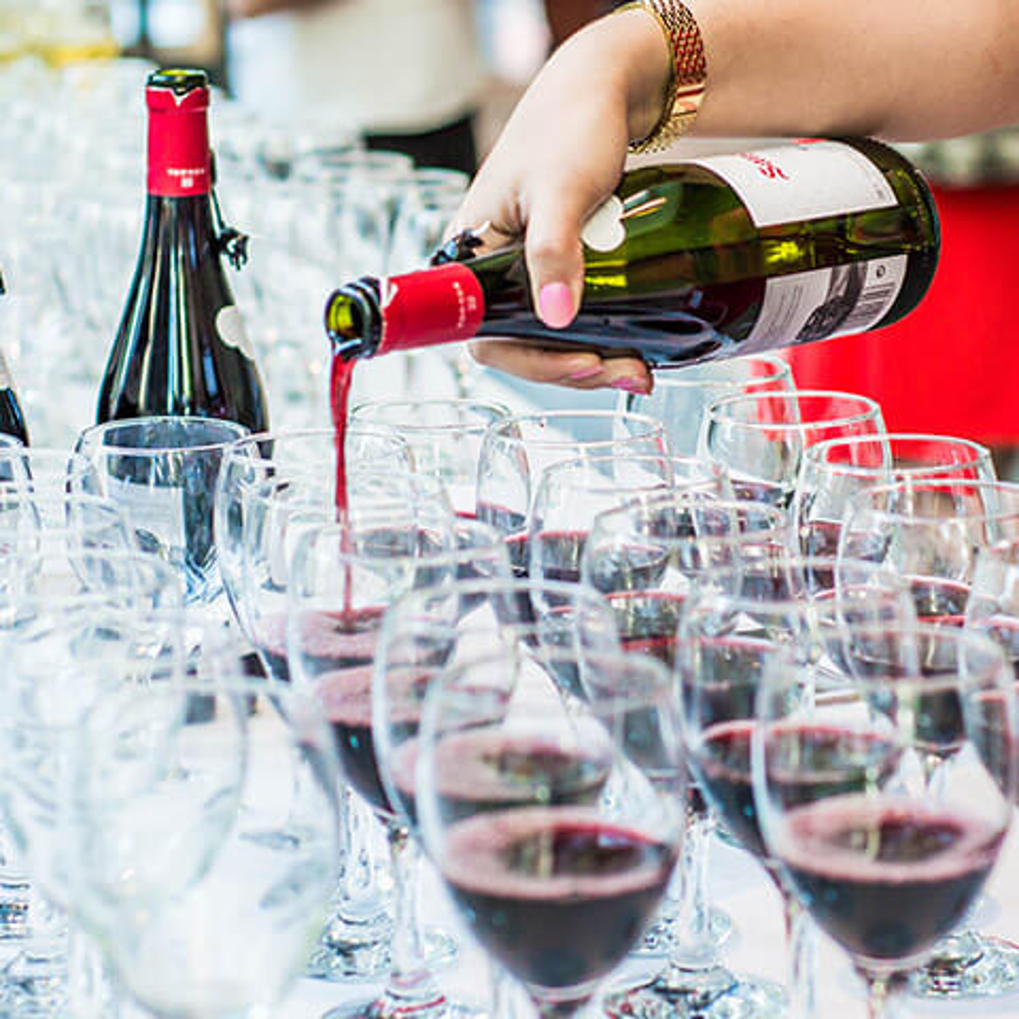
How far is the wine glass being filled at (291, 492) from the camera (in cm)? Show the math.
Edge pixels: (396, 435), (232, 610)
True span ≈ 9.2 cm
Span in pixels = √((396 - 232)² + (610 - 435)²) = 240 px
Focal length ≈ 3310 px
Distance from the camera = focal length · true span / span in pixels = 3310 · 9.2 / 240 = 126.9 cm
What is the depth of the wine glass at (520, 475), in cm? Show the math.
Edge pixels: (510, 564), (660, 427)
True span ≈ 7.6 cm
Span in pixels = √((660 - 510)² + (564 - 427)²) = 203 px
Distance from the camera = focal length · true span / span in pixels = 3310 · 7.6 / 203 = 123.9 cm
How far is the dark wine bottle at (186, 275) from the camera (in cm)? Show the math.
Edge pixels: (202, 71), (181, 416)
True span ≈ 16.8 cm
Span in pixels = √((202 - 181)² + (416 - 71)²) = 346 px
Distance from the camera = focal length · true span / span in pixels = 3310 · 16.8 / 346 = 160.7 cm
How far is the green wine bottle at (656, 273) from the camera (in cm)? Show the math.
Edge pixels: (331, 292), (928, 292)
True span ≈ 24.4 cm
Span in pixels = 928 - 331 = 597 px
Distance from the camera = focal length · true span / span in pixels = 3310 · 24.4 / 597 = 135.3 cm
